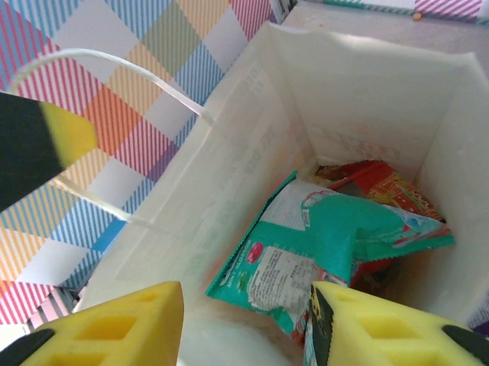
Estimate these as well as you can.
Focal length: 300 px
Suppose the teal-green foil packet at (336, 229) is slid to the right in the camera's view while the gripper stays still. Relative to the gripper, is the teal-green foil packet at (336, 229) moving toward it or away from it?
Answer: away from it
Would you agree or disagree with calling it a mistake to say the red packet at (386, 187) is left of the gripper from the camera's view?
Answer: agree
